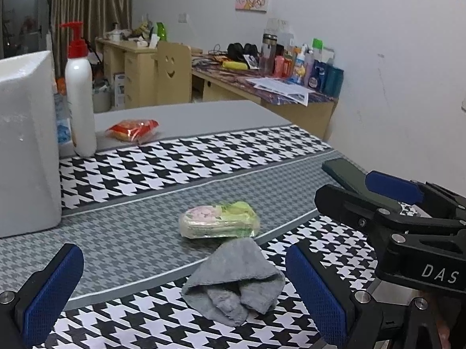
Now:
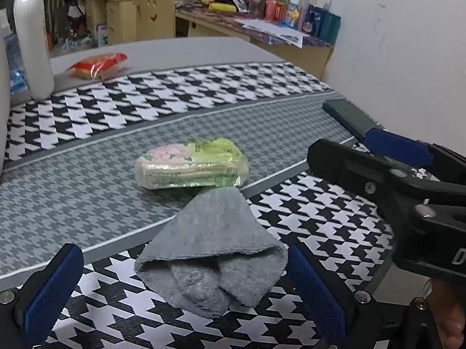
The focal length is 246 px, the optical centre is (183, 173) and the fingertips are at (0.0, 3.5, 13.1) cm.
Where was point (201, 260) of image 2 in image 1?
[229, 285]
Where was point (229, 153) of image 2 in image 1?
[246, 213]
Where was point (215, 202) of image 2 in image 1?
[237, 248]
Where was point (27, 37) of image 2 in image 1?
[77, 101]
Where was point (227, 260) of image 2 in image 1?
[246, 285]
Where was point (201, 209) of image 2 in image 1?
[227, 252]
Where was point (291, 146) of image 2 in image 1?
[294, 204]
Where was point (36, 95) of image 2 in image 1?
[81, 153]
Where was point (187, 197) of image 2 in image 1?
[214, 244]
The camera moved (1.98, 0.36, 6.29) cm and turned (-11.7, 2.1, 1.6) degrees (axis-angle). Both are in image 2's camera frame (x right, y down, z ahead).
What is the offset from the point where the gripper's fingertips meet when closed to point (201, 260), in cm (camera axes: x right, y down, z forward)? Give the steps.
In image 1: (229, 285)
Lens distortion: too large to triangulate
Estimated depth ≈ 12.0 cm
Right of the camera ≈ 0.9 cm
Down from the camera ≈ 4.5 cm
From the fingertips = (right, down, depth) - fingertips = (0.9, 4.5, 12.0) - (0.0, 3.5, 13.1) = (0.9, 1.0, -1.1) cm
Would closing now pinch that exact spot? yes
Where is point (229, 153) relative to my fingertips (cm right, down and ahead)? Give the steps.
In image 1: (246, 213)
Lens distortion: small
Without the rotation = (246, 213) rotated by (11.7, -2.1, -1.6) degrees = (236, 161)
Shift in y = 161 - 153 = 8 px, too small to triangulate
Estimated depth ≈ 15.9 cm
Right of the camera = (x - centre x) · depth / focal length = (229 - 183) · 15.9 / 246 = 3.0 cm
Down from the camera = (y - centre y) · depth / focal length = (153 - 173) · 15.9 / 246 = -1.3 cm
From the fingertips = (right, down, depth) - fingertips = (3.0, -1.3, 15.9) - (0.0, 3.5, 13.1) = (3.0, -4.8, 2.8) cm
Would closing now pinch that exact spot? no
